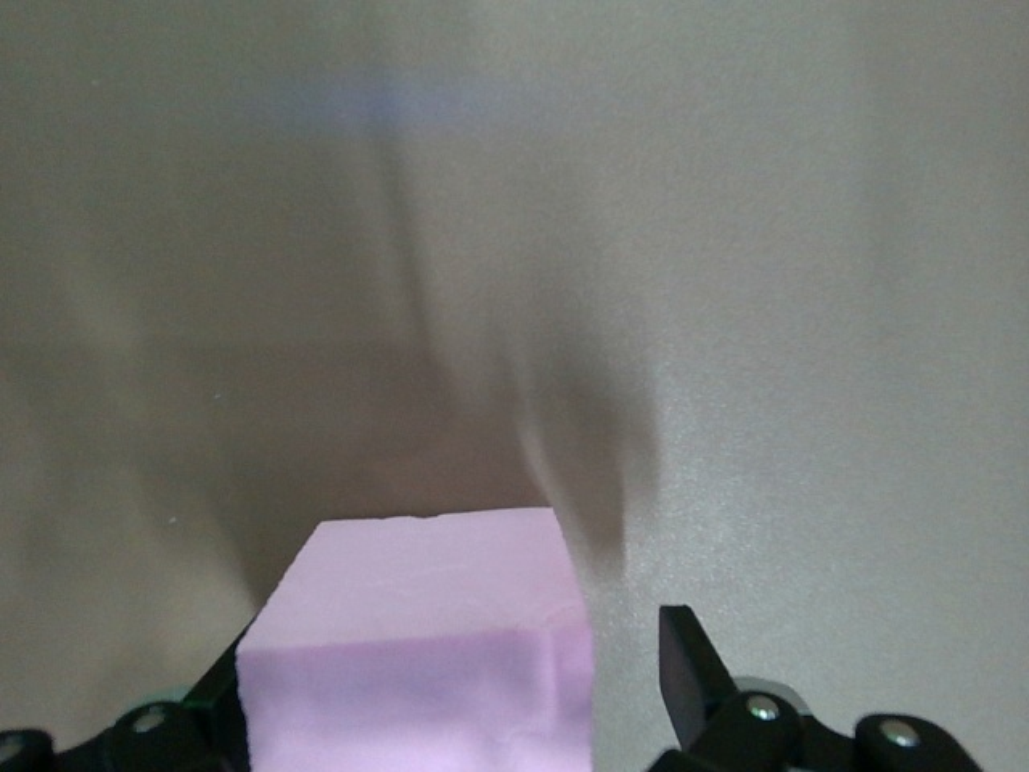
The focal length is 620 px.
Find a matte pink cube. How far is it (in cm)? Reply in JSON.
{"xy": [415, 644], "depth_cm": 10.8}
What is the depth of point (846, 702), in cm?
18.2
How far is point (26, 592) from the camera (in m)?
0.167
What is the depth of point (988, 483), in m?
0.171
